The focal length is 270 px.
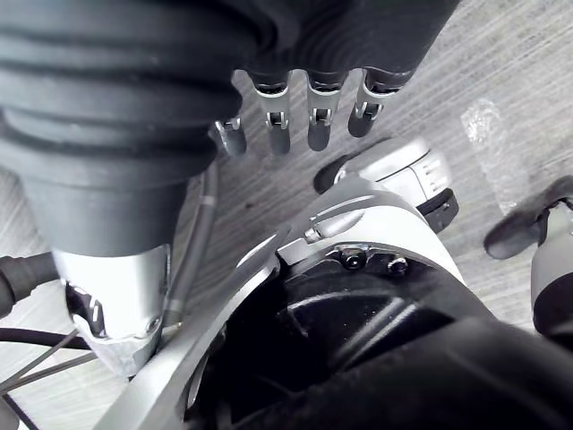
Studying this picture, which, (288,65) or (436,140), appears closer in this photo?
(288,65)

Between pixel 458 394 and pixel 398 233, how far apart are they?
11.5 cm

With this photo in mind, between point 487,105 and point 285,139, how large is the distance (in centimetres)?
53.0

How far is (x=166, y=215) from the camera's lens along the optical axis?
60 mm

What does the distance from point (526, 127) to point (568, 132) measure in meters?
0.07

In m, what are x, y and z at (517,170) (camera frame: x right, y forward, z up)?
(0.448, 0.504, 0.102)

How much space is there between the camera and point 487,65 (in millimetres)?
474

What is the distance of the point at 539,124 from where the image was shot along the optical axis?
18.62 inches

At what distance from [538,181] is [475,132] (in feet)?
0.48

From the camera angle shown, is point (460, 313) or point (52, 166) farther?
point (460, 313)

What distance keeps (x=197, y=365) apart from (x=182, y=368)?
1.4 centimetres

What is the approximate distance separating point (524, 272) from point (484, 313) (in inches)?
23.49

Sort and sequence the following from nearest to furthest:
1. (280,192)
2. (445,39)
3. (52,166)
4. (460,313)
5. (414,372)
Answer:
(52,166), (414,372), (460,313), (445,39), (280,192)

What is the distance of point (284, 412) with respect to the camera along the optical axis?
7.4cm

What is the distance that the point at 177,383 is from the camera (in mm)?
105

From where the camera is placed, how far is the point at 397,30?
73mm

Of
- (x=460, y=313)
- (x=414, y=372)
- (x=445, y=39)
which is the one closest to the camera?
(x=414, y=372)

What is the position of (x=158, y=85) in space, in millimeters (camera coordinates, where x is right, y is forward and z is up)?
(-20, 44, 23)

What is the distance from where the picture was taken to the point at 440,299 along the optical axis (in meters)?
0.13

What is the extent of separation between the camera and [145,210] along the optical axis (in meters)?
0.06

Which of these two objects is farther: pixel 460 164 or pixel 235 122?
pixel 460 164

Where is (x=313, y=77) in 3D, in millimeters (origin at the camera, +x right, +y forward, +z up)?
(13, 99, 54)

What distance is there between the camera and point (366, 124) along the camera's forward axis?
16.8 cm
